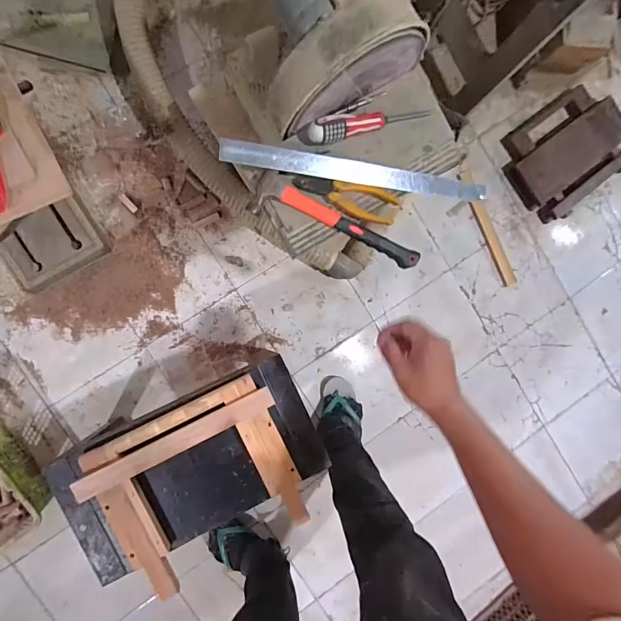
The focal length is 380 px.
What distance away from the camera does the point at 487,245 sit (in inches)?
48.71

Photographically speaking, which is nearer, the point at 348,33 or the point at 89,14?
the point at 348,33

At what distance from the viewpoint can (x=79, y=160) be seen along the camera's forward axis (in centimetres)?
101.1

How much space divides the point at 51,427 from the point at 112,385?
7.58 inches

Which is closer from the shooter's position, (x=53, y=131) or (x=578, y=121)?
(x=53, y=131)

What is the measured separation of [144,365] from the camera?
3.306 feet

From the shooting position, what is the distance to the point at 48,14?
40.12 inches

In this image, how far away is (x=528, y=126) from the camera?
1.311m

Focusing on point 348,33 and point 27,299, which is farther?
point 27,299

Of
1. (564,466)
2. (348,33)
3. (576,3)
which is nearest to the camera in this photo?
(348,33)

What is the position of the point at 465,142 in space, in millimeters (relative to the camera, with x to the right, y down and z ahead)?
(486, -525, 1279)

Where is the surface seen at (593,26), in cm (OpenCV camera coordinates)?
(75.0, -75.0, 112.1)

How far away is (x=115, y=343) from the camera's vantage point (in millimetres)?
994

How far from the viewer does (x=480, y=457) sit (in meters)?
0.413

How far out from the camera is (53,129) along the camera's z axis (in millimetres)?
1005

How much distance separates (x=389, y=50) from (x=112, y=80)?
0.887 m

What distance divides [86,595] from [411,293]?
1274 millimetres

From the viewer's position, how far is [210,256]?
1068mm

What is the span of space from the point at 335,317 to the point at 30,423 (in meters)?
0.882

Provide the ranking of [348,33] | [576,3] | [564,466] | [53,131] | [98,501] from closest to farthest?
[348,33], [98,501], [576,3], [53,131], [564,466]

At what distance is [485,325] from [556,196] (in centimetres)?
47.2

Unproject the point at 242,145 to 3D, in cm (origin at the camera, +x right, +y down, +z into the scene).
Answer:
(-9.7, -22.9, 54.3)

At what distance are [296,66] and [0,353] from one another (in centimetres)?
99.9
